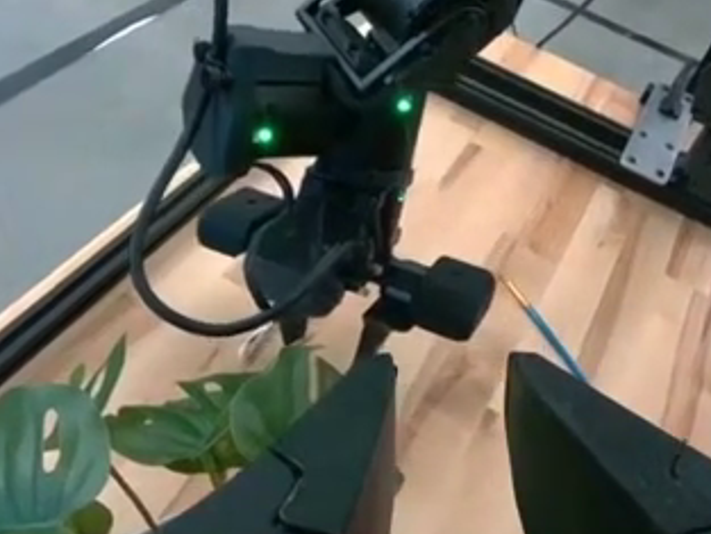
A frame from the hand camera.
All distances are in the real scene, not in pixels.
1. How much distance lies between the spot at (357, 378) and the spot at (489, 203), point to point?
59.5 cm
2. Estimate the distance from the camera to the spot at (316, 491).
6.6 cm
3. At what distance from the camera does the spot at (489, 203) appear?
67.1 cm
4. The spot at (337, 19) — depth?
38.1 cm
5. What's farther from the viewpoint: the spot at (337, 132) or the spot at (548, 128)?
the spot at (548, 128)
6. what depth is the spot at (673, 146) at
74.3 cm
